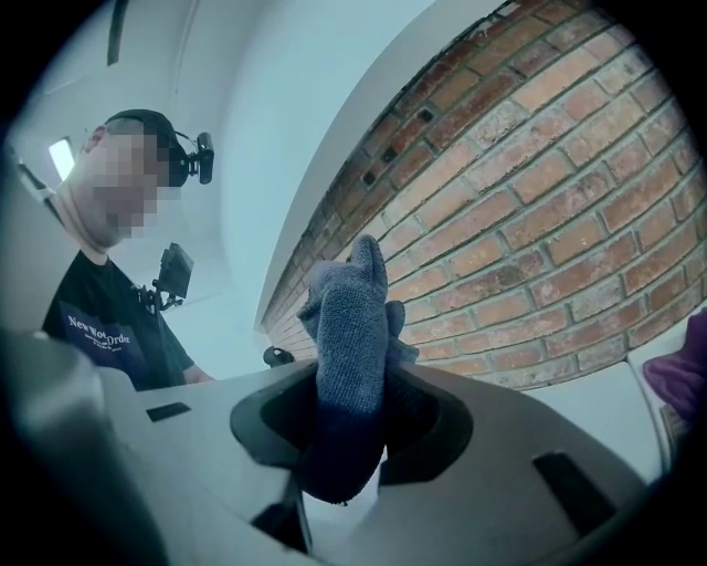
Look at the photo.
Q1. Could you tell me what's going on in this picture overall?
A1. A fisheye view shows a gripper pinching a bunched-up, grey-blue piece of fabric in front of a brick wall. On the left stands a person in a dark cap and a black T-shirt, with a camera-like device mounted on their head and their face pixelated. Something purple peeks in at the right edge.

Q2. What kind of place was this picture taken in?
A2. It looks like an indoor room with white surfaces and an exposed brick wall.

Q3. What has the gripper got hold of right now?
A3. A fuzzy grey-blue piece of fabric

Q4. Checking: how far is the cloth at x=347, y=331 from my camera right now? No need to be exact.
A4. Approx. 89 mm.

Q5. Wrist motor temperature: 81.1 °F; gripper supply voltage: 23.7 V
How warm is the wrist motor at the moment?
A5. The wrist motor is at 81.1 °F.

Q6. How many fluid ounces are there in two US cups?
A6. Two US cups hold 16 US fluid ounces.

